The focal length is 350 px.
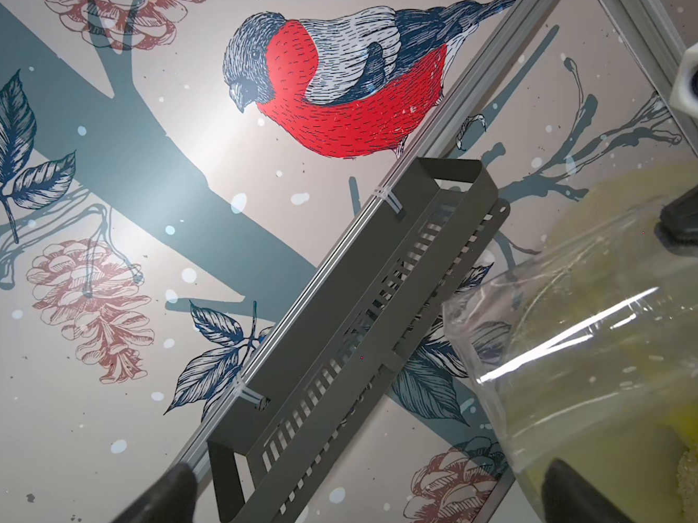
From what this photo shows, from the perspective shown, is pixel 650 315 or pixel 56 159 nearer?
pixel 650 315

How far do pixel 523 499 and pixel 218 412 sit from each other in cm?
44.3

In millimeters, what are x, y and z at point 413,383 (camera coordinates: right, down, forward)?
(100, 176, 530)

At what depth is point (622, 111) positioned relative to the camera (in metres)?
0.57

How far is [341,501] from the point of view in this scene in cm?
51.3

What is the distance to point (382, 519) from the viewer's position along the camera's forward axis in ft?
1.73

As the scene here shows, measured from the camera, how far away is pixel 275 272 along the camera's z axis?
472mm

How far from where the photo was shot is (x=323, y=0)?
45.7 cm

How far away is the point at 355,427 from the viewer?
338mm

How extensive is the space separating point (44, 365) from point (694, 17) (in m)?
0.95

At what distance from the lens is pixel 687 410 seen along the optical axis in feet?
1.09

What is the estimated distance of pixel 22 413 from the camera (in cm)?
41.2

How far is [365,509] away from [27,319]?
19.50 inches

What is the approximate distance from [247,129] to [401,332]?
0.996 feet

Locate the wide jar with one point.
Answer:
(627, 348)

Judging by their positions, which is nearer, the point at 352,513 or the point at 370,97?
the point at 370,97

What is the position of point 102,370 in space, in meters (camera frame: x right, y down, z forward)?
(-0.292, 0.123, 0.431)

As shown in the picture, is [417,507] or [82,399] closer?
[82,399]
